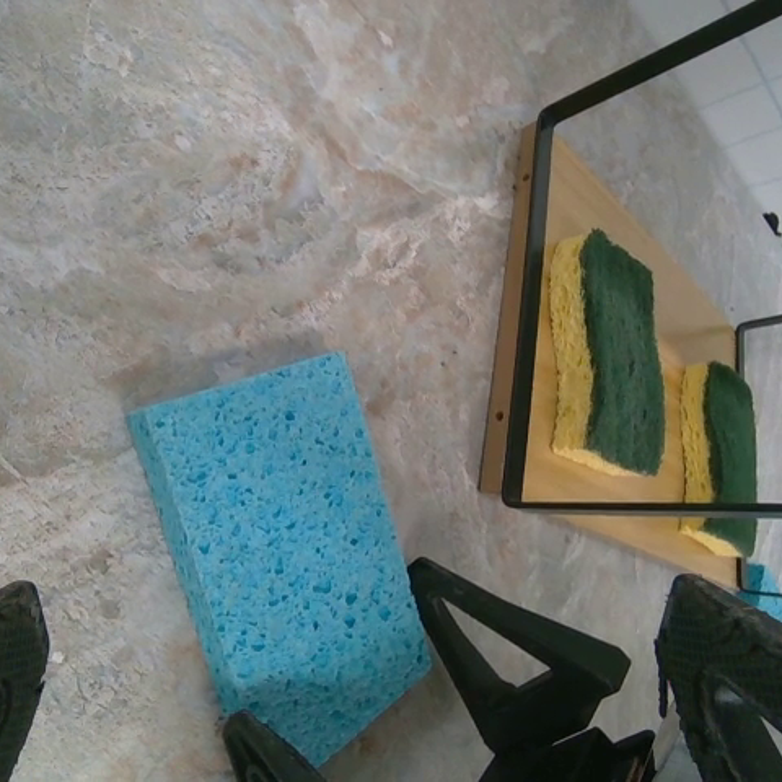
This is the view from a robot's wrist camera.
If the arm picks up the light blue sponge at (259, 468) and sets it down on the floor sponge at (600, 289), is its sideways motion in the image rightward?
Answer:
yes
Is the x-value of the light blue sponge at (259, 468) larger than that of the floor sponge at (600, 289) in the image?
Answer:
no
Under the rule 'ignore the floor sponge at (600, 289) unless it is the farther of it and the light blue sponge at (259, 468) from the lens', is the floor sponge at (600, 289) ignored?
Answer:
no
